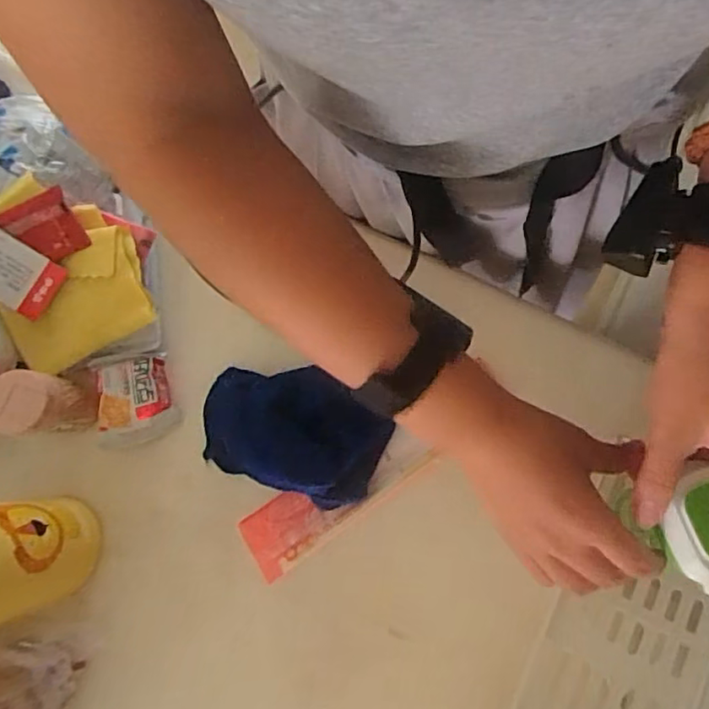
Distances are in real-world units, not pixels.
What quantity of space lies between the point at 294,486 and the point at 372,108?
31.9cm

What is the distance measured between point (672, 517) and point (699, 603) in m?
0.123

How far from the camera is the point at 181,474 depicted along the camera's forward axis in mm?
558

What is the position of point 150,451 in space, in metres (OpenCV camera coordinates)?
(-0.177, 0.082, 0.558)

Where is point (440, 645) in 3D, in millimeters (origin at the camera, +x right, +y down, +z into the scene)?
(74, 228, 483)

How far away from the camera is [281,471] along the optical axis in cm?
49.5

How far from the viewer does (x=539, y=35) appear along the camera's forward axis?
16.5 centimetres

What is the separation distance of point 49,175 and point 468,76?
482 millimetres

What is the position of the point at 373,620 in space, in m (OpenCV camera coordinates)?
(0.022, 0.218, 0.511)

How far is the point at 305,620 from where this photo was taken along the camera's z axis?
1.733 ft

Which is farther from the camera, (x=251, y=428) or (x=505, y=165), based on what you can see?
(x=251, y=428)

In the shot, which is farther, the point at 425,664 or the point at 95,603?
the point at 95,603

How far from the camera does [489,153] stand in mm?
314

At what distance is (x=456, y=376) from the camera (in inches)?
12.72

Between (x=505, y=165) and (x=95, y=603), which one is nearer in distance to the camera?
(x=505, y=165)

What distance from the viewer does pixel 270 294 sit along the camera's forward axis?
294 mm

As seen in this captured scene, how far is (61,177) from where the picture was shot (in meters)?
0.562

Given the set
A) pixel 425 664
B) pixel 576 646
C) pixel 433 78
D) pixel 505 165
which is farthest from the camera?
pixel 425 664

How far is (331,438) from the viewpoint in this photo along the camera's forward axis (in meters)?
0.507

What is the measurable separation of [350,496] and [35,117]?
1.496 feet

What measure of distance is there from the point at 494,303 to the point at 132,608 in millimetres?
420

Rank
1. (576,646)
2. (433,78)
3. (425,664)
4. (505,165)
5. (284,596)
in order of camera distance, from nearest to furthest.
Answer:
(433,78) → (505,165) → (576,646) → (425,664) → (284,596)

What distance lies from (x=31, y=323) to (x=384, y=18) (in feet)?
1.597
